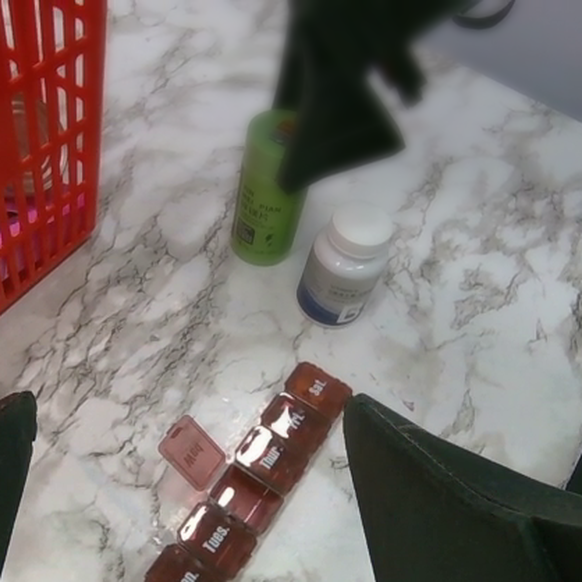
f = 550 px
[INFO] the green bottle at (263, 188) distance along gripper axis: 9 inches.
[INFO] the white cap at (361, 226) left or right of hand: Right.
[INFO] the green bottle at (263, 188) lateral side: Right.
